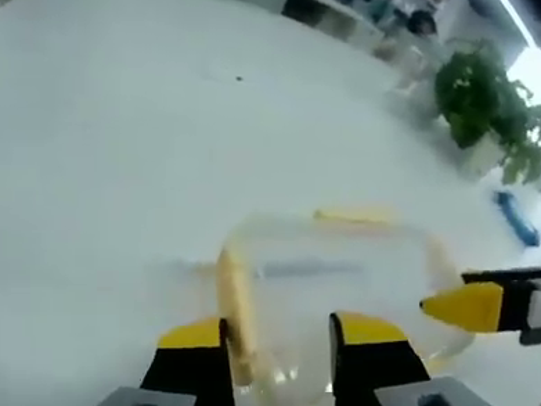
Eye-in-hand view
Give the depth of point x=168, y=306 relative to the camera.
about 162 mm
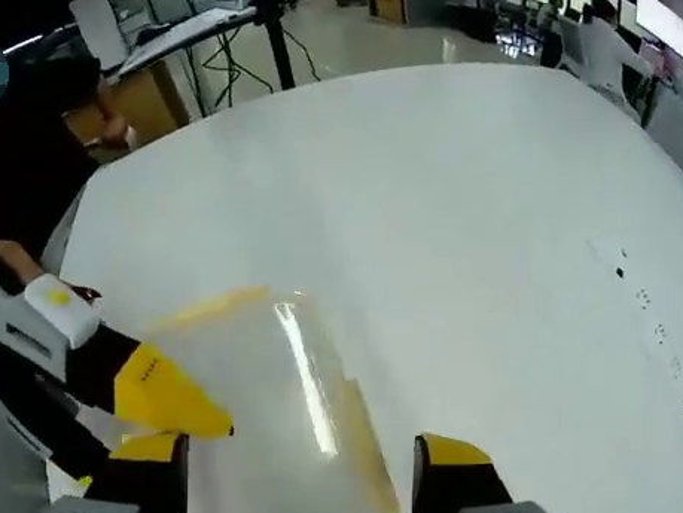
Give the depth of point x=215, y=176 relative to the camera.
about 333 mm
